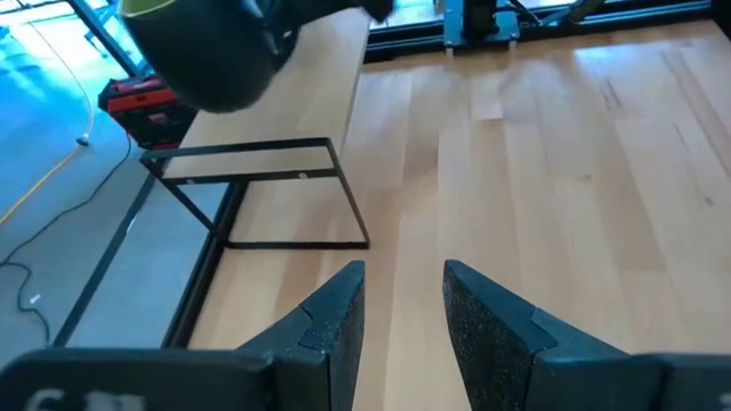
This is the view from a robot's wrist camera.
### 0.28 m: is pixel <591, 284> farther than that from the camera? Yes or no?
yes

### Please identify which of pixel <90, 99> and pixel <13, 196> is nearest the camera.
pixel <13, 196>

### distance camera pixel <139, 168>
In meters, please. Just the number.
2.12

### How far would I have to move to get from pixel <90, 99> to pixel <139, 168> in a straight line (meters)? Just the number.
1.10

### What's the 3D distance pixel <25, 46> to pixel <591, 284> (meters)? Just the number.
4.94

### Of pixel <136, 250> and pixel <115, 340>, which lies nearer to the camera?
pixel <115, 340>

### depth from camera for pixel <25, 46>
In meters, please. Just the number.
3.48

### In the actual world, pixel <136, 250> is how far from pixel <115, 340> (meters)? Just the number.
0.43

